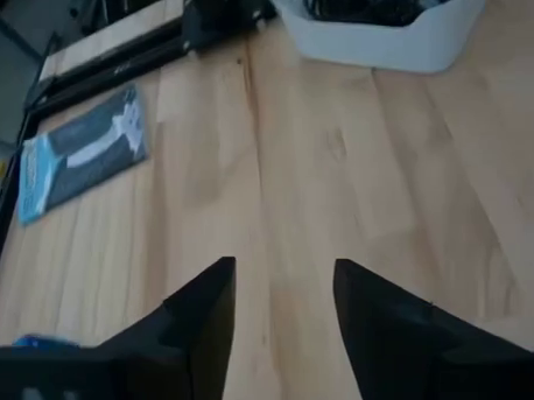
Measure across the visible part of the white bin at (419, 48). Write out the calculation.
True span ≈ 18.0 cm
Edges: (292, 36), (466, 36)
Apparent span = 466 - 292 = 174 px
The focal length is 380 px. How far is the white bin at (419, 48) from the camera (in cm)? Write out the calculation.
Distance = focal length · true span / apparent span = 380 · 18.0 / 174 = 39.3 cm
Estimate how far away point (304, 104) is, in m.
0.427
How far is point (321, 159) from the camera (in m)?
0.384
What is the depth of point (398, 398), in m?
0.070
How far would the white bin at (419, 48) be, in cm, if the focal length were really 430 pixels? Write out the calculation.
Distance = focal length · true span / apparent span = 430 · 18.0 / 174 = 44.5 cm
